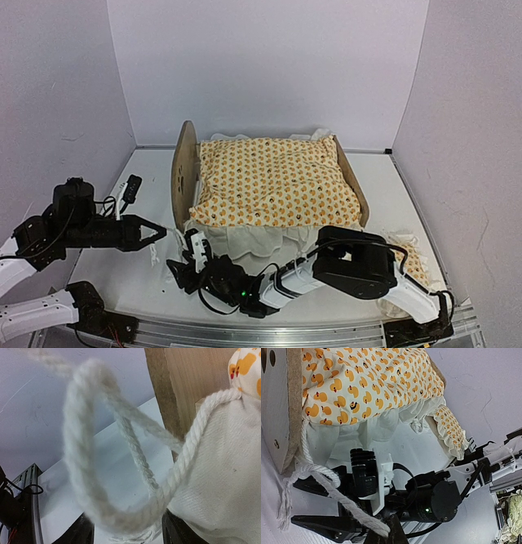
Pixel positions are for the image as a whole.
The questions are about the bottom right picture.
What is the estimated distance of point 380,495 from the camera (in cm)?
17.3

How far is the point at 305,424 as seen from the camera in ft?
0.56

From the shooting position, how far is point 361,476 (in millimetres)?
161

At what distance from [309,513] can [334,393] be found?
20.5cm

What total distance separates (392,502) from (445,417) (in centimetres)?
47.2

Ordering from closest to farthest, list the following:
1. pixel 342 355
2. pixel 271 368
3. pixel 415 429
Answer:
pixel 271 368
pixel 342 355
pixel 415 429

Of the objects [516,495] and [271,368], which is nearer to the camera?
[271,368]

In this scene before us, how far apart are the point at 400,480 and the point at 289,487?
0.26 meters

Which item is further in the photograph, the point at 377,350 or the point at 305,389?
the point at 377,350

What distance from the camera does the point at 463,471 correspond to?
27.6 centimetres

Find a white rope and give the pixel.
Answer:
[309, 467]

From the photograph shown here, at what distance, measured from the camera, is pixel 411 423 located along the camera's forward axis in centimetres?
52.5

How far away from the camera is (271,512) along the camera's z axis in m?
0.20

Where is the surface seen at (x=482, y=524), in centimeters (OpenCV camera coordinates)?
(39.3, 34.4, 60.2)

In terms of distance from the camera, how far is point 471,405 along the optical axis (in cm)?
74.2

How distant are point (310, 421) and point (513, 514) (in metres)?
1.57

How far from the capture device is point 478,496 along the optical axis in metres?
0.66

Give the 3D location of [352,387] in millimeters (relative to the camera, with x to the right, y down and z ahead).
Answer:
(-49, -72, 196)
